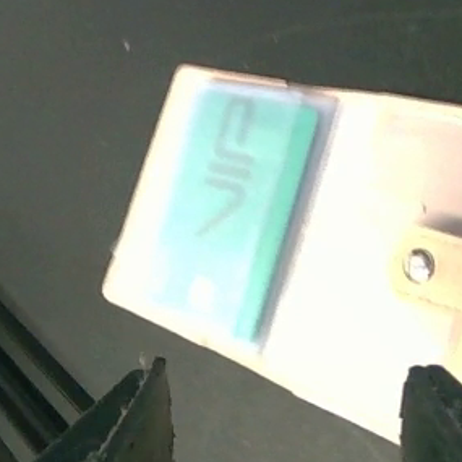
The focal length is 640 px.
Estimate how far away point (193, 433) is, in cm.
23.4
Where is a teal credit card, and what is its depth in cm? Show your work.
Position in the image: (248, 140)
Edge pixels: (199, 319), (263, 88)
Span in pixels = sqrt((263 - 199)^2 + (319 - 88)^2) = 240 px
Actual span ≈ 9.0 cm
Distance = focal length * actual span / span in pixels = 640 * 9.0 / 240 = 24.0 cm
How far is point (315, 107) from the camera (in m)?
0.23
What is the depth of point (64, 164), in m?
0.31
